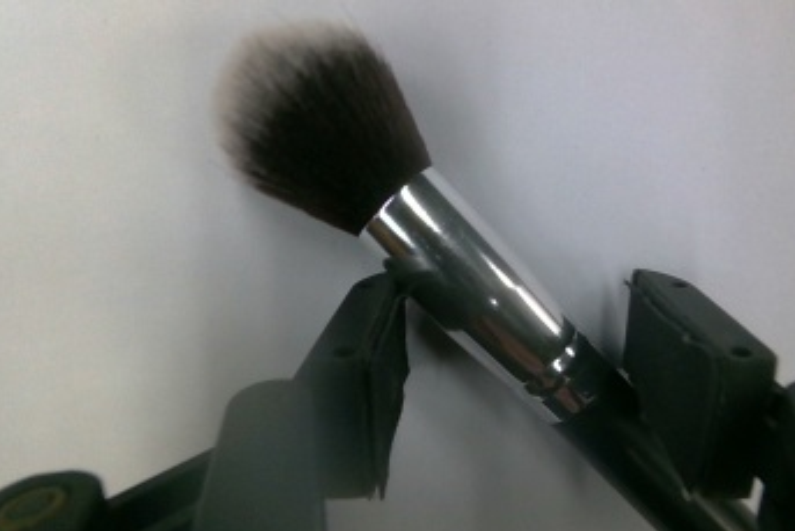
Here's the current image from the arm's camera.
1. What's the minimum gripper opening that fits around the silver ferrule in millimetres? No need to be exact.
15 mm
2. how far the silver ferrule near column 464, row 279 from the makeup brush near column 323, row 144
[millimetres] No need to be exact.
30 mm
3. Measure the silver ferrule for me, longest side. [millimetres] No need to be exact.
45 mm
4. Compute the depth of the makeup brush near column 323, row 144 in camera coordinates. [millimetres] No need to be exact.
78 mm
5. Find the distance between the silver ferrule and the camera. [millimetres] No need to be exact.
78 mm
